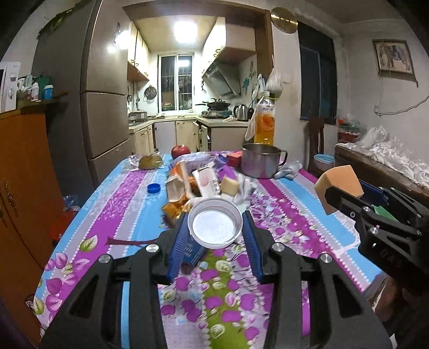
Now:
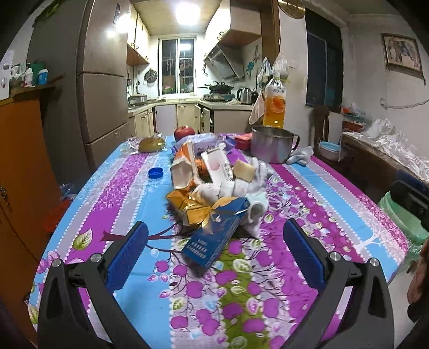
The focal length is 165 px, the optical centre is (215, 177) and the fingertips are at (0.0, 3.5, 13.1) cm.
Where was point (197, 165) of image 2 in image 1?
[190, 181]
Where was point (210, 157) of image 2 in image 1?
[200, 174]
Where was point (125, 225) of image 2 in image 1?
[126, 232]
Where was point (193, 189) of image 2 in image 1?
[185, 202]
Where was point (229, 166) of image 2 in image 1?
[217, 182]
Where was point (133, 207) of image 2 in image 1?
[134, 217]
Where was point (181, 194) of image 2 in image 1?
[174, 206]
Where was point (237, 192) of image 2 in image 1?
[222, 205]
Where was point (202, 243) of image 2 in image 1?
[189, 245]
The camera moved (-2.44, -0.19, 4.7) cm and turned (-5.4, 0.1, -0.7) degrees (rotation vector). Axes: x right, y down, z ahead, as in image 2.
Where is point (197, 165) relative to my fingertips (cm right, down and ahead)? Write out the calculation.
Same point in image 1: (190, 181)
Lens distortion: small
With the camera's turn undone = (190, 181) rotated by (5.4, -0.1, 0.7) degrees = (190, 165)
Disparity in x = 190 − 197 = -7 px, too small to triangulate
Depth by eye ≈ 35.0 cm
Right of the camera ≈ -3.9 cm
Down from the camera ≈ -2.7 cm
Offset = (right, down, depth) − fingertips = (-3.9, -2.7, 35.0) − (0.0, 3.5, 13.1) = (-3.9, -6.2, 21.9) cm
Would closing now pinch that exact spot? no
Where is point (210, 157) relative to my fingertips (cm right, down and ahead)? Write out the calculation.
Same point in image 1: (200, 174)
Lens distortion: small
With the camera's turn undone = (200, 174) rotated by (5.4, -0.1, 0.7) degrees = (200, 158)
Disparity in x = 200 − 210 = -10 px
Pixels from centre = 200 − 215 = -15 px
Depth = (focal length × move right − pixels from centre × move ahead) ÷ disparity = (165 × (-2.44) − (-15) × 4.7) ÷ (-10) = (-402.6 − (-70.5)) ÷ (-10) = -332.1 ÷ (-10) = 33.2 cm
Right of the camera = (x − centre x) × depth ÷ focal length = (210 − 215) × 33.2 ÷ 165 = -1.0 cm
Down from the camera = (y − centre y) × depth ÷ focal length = (157 − 177) × 33.2 ÷ 165 = -4.0 cm
Offset = (right, down, depth) − fingertips = (-1.0, -4.0, 33.2) − (0.0, 3.5, 13.1) = (-1.0, -7.5, 20.1) cm
Would closing now pinch that exact spot? no
